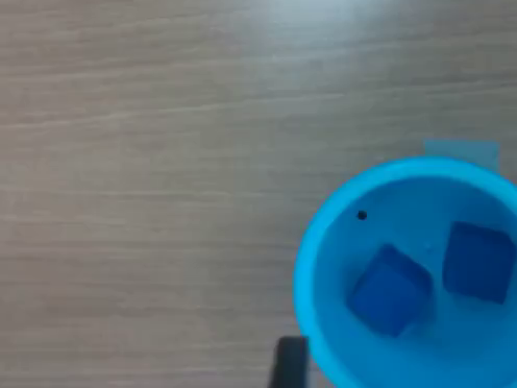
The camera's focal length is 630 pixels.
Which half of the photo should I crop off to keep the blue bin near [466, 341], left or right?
left

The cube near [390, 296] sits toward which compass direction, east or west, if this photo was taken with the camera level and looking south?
west

